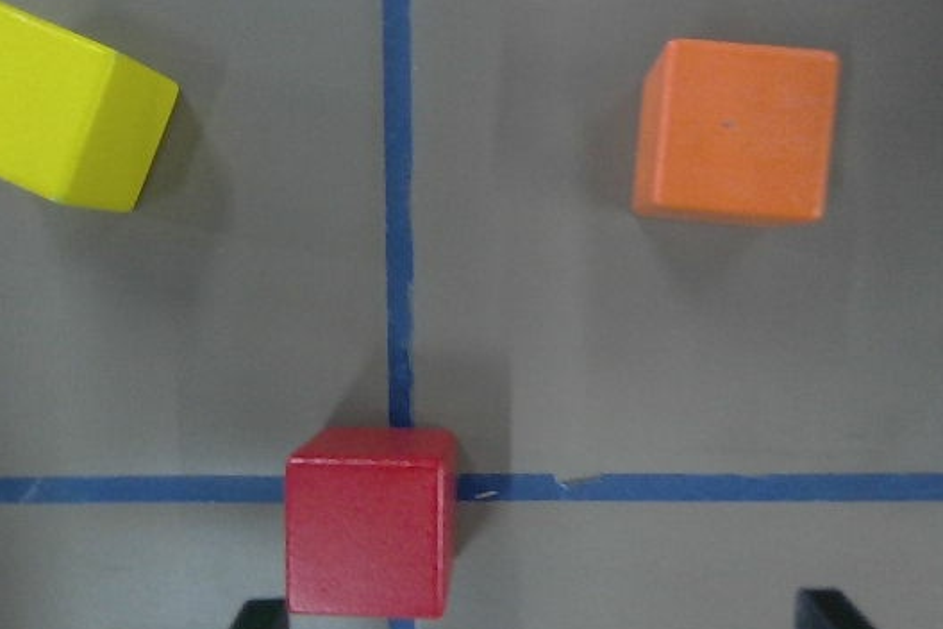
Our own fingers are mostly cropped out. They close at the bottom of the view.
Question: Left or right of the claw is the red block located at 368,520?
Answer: left

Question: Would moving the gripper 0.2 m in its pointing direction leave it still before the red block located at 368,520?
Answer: no

